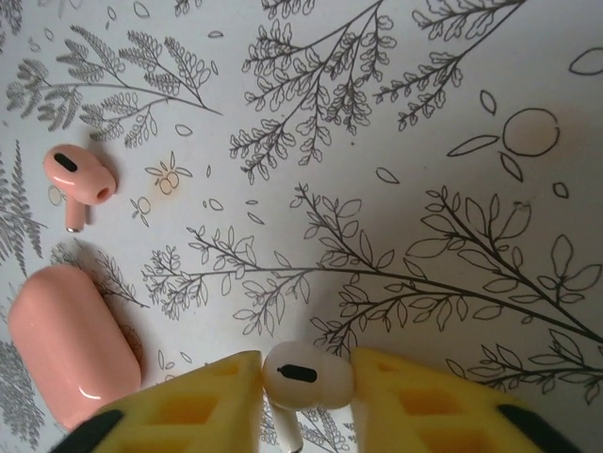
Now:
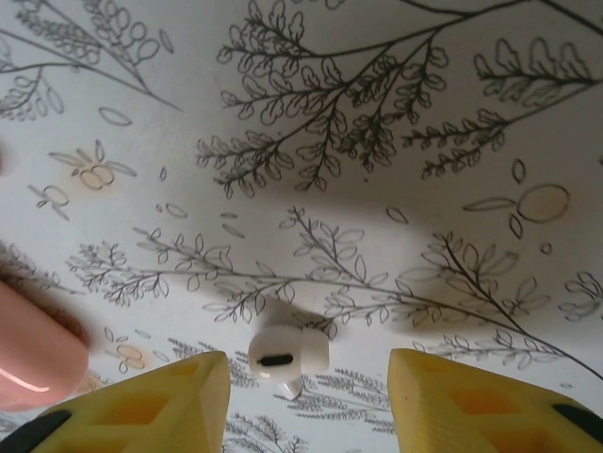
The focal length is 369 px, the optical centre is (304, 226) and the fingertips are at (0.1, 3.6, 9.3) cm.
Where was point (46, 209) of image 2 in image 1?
[137, 219]
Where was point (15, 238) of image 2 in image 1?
[115, 251]
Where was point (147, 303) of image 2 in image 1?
[191, 314]
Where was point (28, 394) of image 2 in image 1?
[86, 404]
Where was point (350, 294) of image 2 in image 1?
[362, 285]
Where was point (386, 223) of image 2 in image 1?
[379, 186]
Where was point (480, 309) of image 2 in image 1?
[515, 295]
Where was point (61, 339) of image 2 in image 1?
[124, 355]
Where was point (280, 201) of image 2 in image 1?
[288, 180]
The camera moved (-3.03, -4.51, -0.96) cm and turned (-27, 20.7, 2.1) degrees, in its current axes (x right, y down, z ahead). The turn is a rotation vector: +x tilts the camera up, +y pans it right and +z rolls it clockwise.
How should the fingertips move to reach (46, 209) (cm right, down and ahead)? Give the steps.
In image 1: (137, 219)
Lens distortion: small
Corrected for the turn = (137, 219) rotated by (27, -20.7, -2.1) degrees = (-121, 5)
Disparity in y = 5 - 209 = -204 px
Pixels from centre = 5 - 226 = -221 px
Depth = (focal length × move down - pixels from centre × move ahead) / disparity = (369 × (-4.51) - (-221) × (-0.96)) / (-204) = (-1664.19 - 212.16) / (-204) = -1876.35 / (-204) = 9.2 cm
Right of the camera = (x - centre x) × depth / focal length = (46 - 304) × 9.2 / 369 = -6.4 cm
Down from the camera = (y - centre y) × depth / focal length = (209 - 226) × 9.2 / 369 = -0.4 cm
Offset = (right, down, depth) - fingertips = (-6.4, -0.4, 9.2) - (0.1, 3.6, 9.3) = (-6.5, -4.0, -0.1) cm
Is that point where the fingertips would close? no
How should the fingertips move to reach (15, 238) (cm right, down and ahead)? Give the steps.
In image 1: (115, 251)
Lens distortion: small
Corrected for the turn = (115, 251) rotated by (27, -20.7, -2.1) degrees = (-141, 56)
Disparity in y = 56 - 238 = -182 px
Pixels from centre = 56 - 226 = -170 px
Depth = (focal length × move down - pixels from centre × move ahead) / disparity = (369 × (-4.51) - (-170) × (-0.96)) / (-182) = (-1664.19 - 163.2) / (-182) = -1827.39 / (-182) = 10.0 cm
Right of the camera = (x - centre x) × depth / focal length = (15 - 304) × 10.0 / 369 = -7.8 cm
Down from the camera = (y - centre y) × depth / focal length = (238 - 226) × 10.0 / 369 = 0.3 cm
Offset = (right, down, depth) - fingertips = (-7.8, 0.3, 10.0) - (0.1, 3.6, 9.3) = (-7.9, -3.3, 0.7) cm
Is that point where the fingertips would close? no
